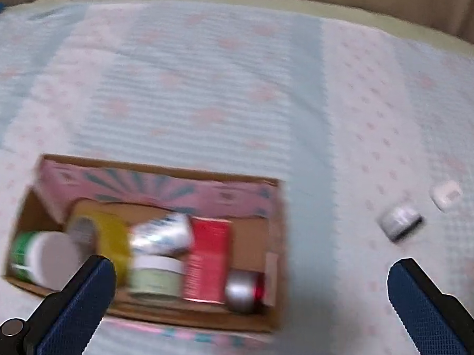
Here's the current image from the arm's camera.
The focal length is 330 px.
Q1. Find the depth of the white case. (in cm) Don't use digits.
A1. forty-five centimetres

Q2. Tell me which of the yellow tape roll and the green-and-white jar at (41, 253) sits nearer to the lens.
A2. the green-and-white jar

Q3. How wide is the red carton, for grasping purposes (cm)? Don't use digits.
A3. five centimetres

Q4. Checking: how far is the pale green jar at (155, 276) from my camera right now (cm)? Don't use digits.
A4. thirty-two centimetres

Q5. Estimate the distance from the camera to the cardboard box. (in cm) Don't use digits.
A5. thirty-one centimetres

